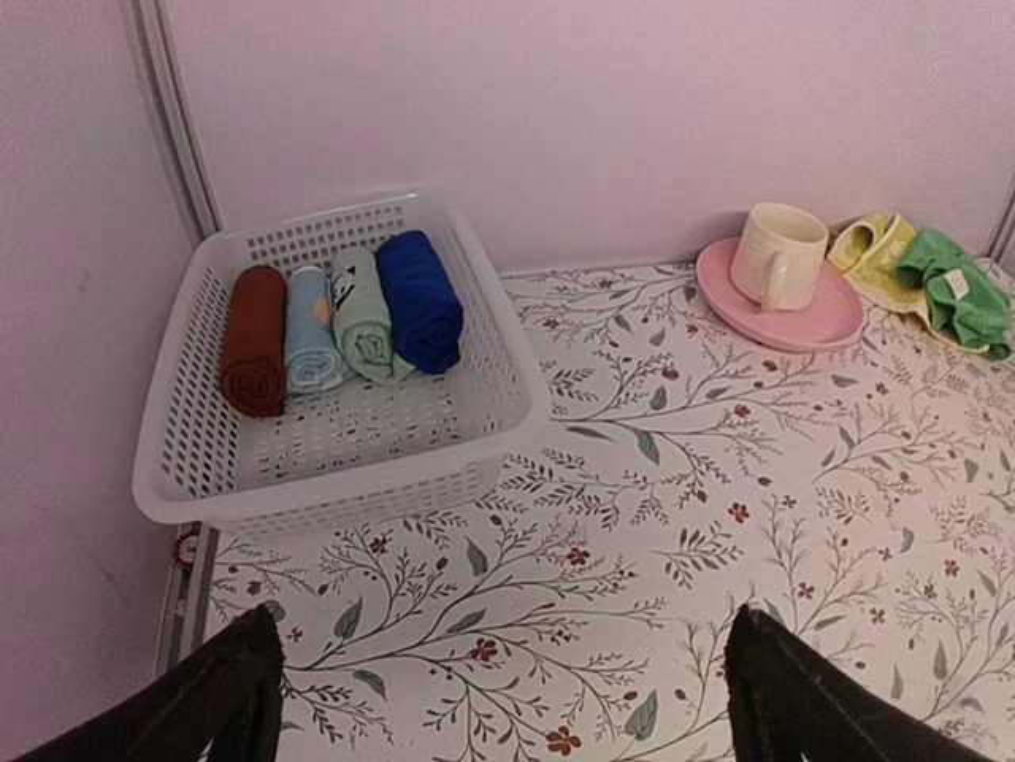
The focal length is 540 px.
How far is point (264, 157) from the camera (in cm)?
47.6
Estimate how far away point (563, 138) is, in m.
0.511
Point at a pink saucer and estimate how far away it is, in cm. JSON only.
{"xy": [830, 324], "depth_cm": 51.4}
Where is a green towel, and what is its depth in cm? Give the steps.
Pixel: (360, 321)
Edges: (334, 328), (388, 309)
Apparent size = sqrt((388 - 334)^2 + (328 - 309)^2) = 57 px
Physical size ≈ 4.8 cm
Distance = focal length * physical size / apparent size = 540 * 4.8 / 57 = 45.5 cm
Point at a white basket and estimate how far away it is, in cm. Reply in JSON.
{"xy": [224, 477], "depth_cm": 36.9}
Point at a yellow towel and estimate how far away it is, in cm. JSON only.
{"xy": [868, 250], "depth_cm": 59.2}
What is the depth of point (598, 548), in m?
0.356
